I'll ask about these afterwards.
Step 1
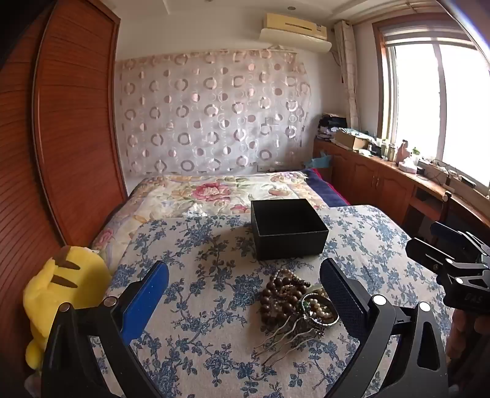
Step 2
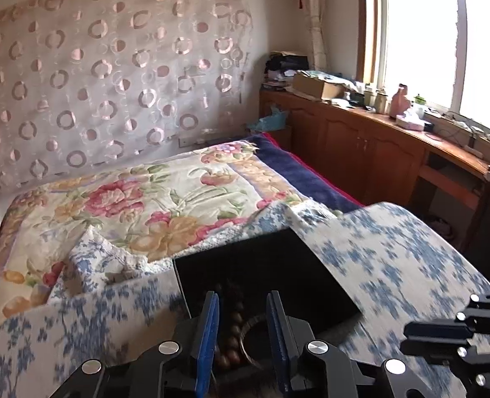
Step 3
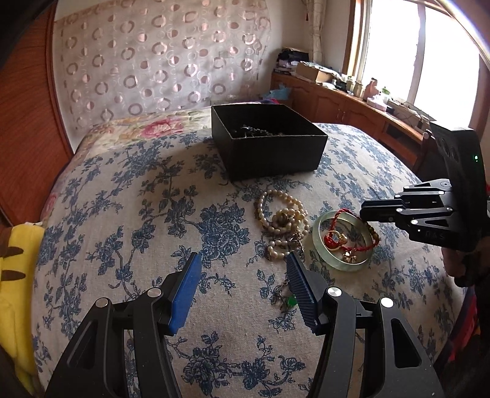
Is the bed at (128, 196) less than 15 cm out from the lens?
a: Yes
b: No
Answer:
b
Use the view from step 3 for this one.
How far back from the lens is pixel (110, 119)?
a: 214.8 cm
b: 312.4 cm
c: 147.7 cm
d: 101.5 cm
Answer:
c
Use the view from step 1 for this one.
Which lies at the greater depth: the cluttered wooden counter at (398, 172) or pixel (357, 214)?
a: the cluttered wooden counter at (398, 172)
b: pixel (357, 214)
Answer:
a
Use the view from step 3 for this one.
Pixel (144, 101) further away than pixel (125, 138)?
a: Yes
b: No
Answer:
a
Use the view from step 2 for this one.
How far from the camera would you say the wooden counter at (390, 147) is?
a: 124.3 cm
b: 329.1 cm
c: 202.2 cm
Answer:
a
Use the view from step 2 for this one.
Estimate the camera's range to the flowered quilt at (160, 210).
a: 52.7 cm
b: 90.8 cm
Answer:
b
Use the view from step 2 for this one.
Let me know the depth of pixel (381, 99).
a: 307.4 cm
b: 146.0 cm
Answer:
b
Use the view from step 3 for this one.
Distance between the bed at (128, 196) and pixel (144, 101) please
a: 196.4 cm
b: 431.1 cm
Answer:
a
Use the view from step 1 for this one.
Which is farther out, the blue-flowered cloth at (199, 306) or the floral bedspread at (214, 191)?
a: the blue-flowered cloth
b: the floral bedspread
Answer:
b
